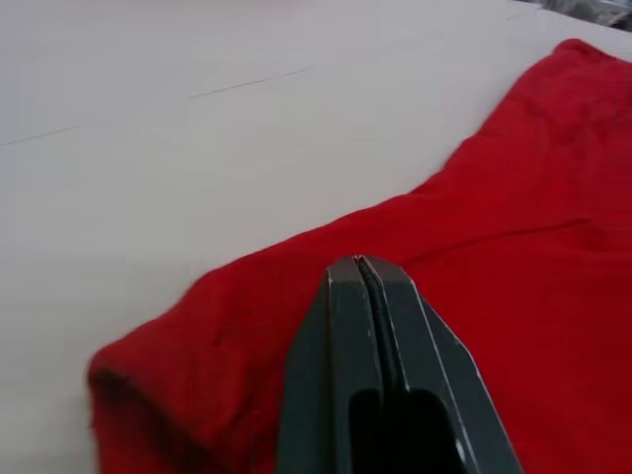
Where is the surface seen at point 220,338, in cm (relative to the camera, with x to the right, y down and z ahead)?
(-2.0, 2.2, 8.2)

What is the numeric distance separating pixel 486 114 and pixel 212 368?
0.252 metres

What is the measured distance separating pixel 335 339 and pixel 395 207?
0.093m

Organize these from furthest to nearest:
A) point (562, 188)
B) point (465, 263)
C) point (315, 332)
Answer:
point (562, 188), point (465, 263), point (315, 332)

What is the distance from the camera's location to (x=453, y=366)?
60mm

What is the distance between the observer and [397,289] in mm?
71

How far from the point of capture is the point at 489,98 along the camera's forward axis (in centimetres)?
28.7

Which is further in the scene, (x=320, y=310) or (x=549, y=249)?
(x=549, y=249)

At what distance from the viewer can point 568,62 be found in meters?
0.341

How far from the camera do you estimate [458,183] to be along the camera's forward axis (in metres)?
0.174

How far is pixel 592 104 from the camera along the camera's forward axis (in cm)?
26.5

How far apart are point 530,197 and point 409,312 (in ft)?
0.456

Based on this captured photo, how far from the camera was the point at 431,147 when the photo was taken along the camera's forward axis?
20.8 centimetres

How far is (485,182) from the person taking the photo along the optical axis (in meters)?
0.179

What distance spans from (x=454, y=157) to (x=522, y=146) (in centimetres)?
4.9

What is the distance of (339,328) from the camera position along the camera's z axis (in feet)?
0.208

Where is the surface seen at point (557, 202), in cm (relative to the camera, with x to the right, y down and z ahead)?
(11.0, -1.5, 17.5)

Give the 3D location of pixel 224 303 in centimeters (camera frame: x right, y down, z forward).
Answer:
(-2.1, 1.6, 9.1)

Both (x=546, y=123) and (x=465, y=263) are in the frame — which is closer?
(x=465, y=263)

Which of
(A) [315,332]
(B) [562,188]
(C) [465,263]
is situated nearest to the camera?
(A) [315,332]

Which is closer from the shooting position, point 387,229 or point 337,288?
point 337,288

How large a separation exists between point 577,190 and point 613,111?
0.417 ft

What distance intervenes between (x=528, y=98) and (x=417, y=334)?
263 mm
